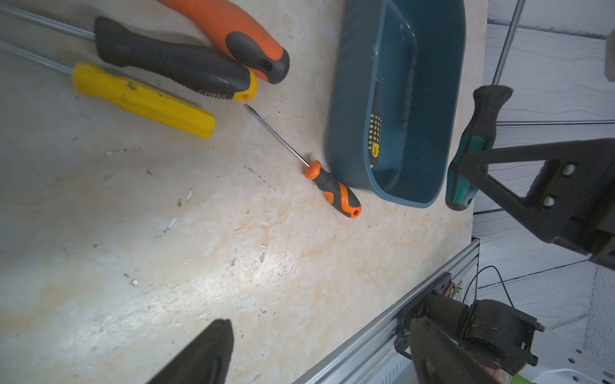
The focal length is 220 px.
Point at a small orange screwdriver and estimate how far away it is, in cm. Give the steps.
Location: (342, 199)
Edges: (252, 108), (359, 215)
Size in the image = √((359 - 252)² + (215 - 108)²) = 151 px
True size ≈ 14.8 cm
Distance = focal length · true size / size in the image = 220 · 14.8 / 151 = 21.6 cm
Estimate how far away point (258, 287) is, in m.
0.199
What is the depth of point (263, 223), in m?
0.195
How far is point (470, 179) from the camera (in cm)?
17.3
